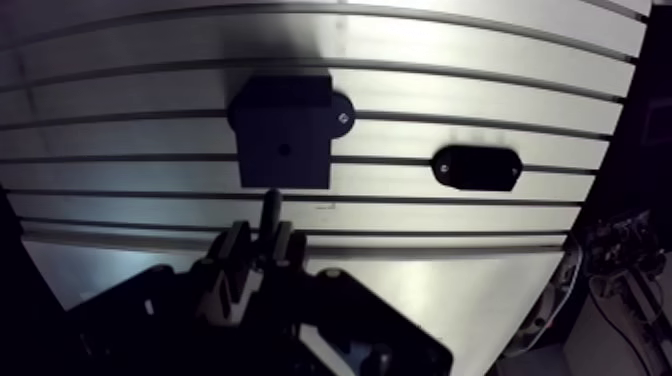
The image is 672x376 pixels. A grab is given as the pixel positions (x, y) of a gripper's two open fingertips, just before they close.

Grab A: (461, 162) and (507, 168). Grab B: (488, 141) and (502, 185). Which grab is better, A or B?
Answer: B

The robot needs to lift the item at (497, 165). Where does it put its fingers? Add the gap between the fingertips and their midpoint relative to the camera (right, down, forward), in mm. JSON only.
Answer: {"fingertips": [[454, 192], [492, 141]], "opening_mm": 71, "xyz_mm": [147, -32, 382]}

